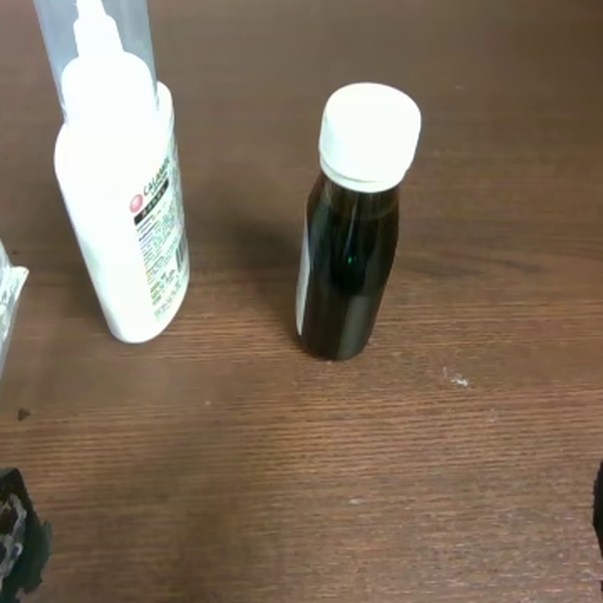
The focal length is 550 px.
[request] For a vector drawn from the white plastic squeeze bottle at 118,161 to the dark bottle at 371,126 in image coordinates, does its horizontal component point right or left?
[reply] right
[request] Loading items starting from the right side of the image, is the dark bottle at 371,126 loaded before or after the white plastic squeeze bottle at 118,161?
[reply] before
